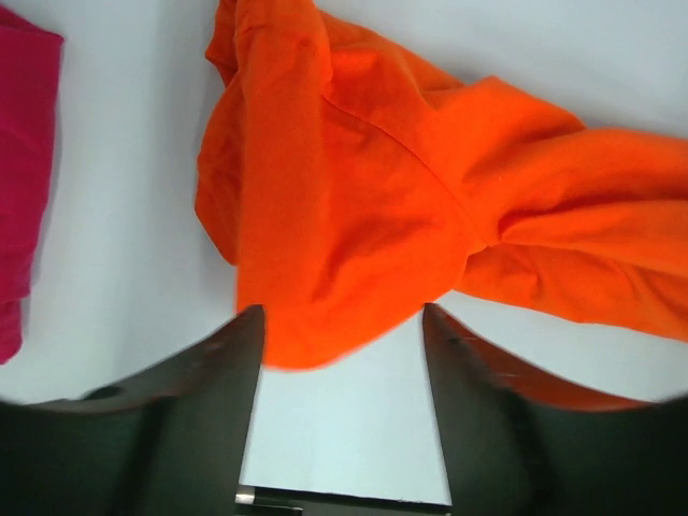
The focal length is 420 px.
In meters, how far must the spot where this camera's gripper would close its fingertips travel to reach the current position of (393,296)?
0.091

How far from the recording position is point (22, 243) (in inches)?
8.90

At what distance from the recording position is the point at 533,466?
6.1 cm

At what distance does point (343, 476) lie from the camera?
348 mm

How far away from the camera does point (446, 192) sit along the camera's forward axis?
24.0 centimetres

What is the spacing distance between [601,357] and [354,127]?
291 millimetres

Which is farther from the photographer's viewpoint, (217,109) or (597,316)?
(597,316)

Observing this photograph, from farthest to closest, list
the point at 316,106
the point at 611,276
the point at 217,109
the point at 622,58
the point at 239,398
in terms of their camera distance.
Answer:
the point at 611,276 > the point at 622,58 > the point at 217,109 > the point at 316,106 > the point at 239,398

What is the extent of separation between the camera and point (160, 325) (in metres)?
0.285

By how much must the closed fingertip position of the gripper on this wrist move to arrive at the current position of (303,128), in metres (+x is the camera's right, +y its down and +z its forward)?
(-0.020, -0.083, 0.058)

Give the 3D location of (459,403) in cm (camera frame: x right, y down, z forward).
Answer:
(2.6, 3.3, 9.8)

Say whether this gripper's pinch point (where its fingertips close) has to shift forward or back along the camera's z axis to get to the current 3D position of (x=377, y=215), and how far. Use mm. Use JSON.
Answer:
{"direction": "forward", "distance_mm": 81}

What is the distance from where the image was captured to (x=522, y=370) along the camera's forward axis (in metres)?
0.087

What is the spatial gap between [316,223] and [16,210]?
15.9 cm

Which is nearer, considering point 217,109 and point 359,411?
point 217,109

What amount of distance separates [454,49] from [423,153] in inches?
3.36

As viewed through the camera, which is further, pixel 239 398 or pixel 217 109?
pixel 217 109

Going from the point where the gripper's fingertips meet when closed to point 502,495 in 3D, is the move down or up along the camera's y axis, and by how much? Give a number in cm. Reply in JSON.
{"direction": "down", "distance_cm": 2.4}

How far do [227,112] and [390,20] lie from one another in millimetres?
113

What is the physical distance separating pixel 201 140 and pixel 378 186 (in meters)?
0.114

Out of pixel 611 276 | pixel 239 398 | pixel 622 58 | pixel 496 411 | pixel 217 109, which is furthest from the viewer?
pixel 611 276

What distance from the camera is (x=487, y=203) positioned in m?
0.250

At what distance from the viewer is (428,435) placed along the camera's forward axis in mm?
349

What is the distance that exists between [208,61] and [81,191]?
11.0cm

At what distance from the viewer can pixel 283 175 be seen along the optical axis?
8.17 inches

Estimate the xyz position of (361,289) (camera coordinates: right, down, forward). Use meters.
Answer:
(0.008, 0.015, 0.229)

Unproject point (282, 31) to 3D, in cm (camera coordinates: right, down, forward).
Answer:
(-3.1, -10.9, 19.8)
